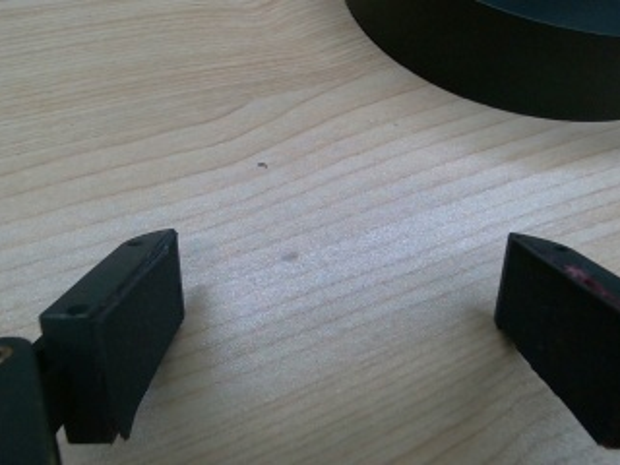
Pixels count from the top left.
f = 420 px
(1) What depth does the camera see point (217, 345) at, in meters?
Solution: approx. 0.10m
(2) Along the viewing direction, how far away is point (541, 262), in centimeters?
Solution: approx. 8cm
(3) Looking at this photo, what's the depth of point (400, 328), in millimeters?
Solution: approx. 107mm
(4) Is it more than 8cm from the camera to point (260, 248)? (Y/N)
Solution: Y
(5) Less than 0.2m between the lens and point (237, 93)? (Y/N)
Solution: Y
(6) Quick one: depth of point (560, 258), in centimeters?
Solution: approx. 8cm
